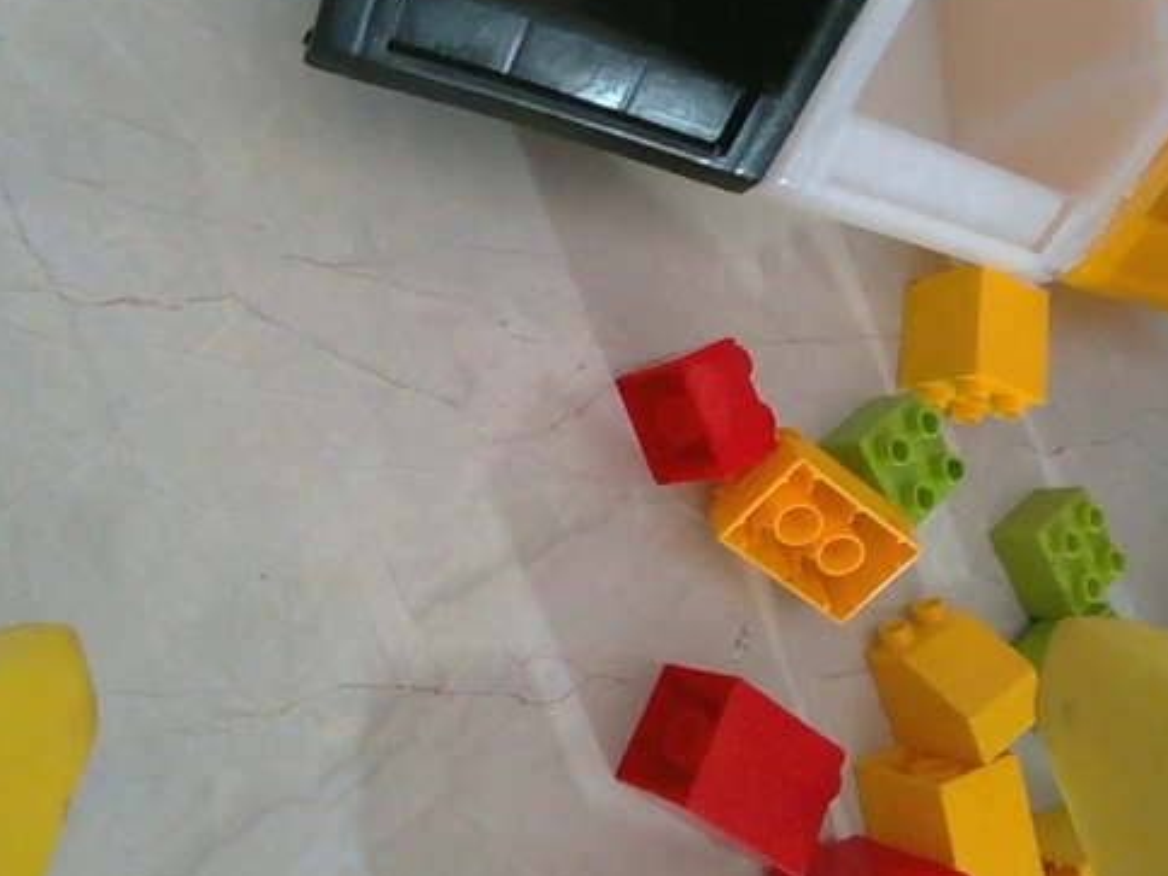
If the yellow brick at [959, 686] drifted to the left in the image and the red lego at [717, 751] didn't move, would the two get closer horizontally?
=> Yes
If you cut the photo vertically between the red lego at [717, 751] and the yellow brick at [959, 686], would the yellow brick at [959, 686] be on the right-hand piece?
=> Yes
Which way should the camera pan to bring the yellow lego at [802, 517] to the middle of the frame: left or right?
=> Right
Taking max over x of the image's centre point and the yellow lego at [802, 517], which would be picked, the object or the centre?
=> The object
